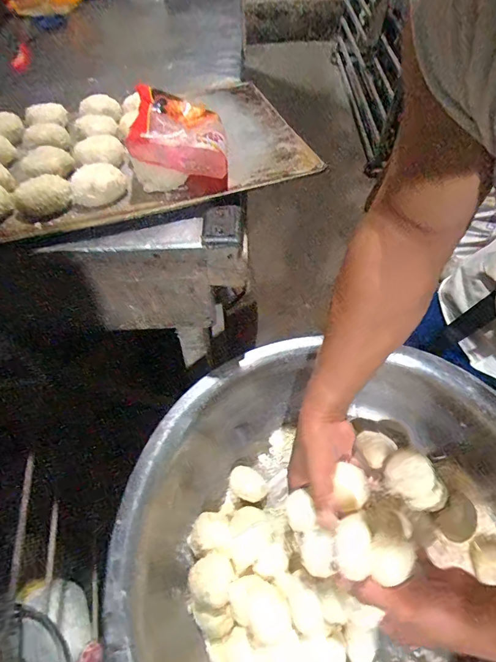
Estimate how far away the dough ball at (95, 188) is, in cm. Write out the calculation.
Opposite edges: (70, 185), (128, 185)
True size ≈ 6.8 cm
Size in pixels = 128 − 70 = 58 px
Focal length ≈ 380 px
Depth = focal length × true size ÷ size in pixels = 380 × 6.8 ÷ 58 = 44.6 cm
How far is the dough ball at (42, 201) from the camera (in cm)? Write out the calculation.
Opposite edges: (13, 198), (72, 198)
True size ≈ 6.7 cm
Size in pixels = 72 − 13 = 59 px
Depth = focal length × true size ÷ size in pixels = 380 × 6.7 ÷ 59 = 43.2 cm
